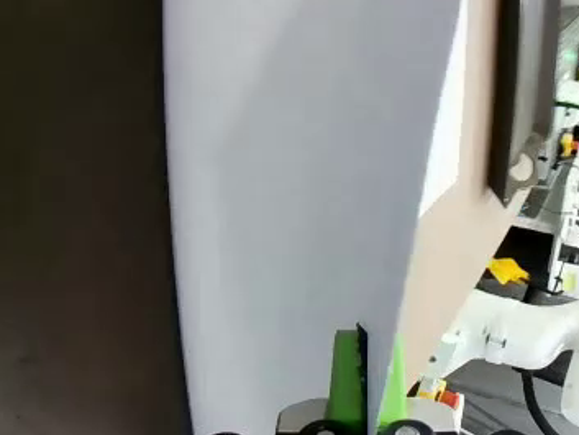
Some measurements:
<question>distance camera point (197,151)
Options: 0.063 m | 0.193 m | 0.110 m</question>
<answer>0.193 m</answer>
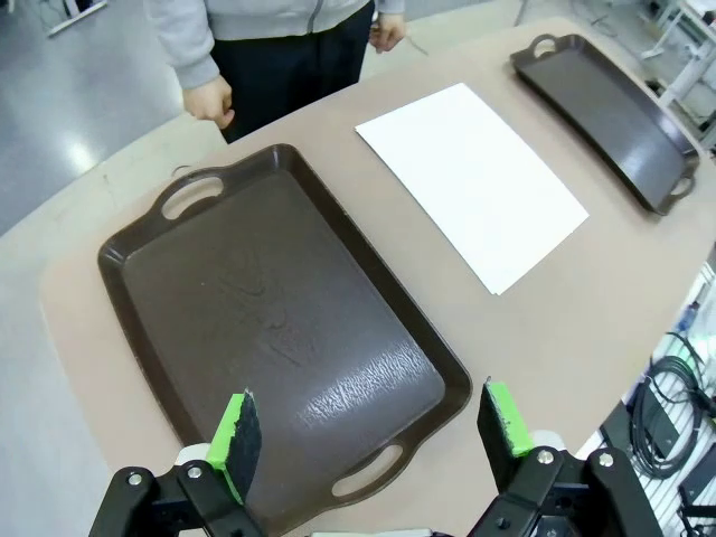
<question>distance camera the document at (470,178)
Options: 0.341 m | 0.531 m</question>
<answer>0.531 m</answer>
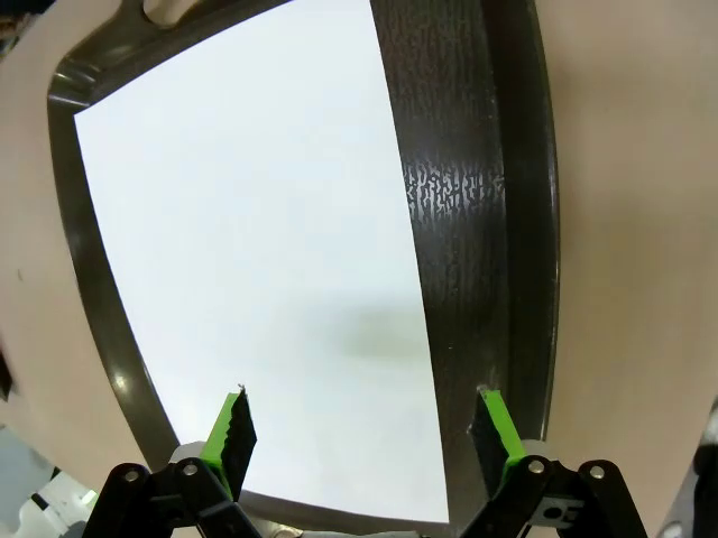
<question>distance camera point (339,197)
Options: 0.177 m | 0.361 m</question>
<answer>0.177 m</answer>
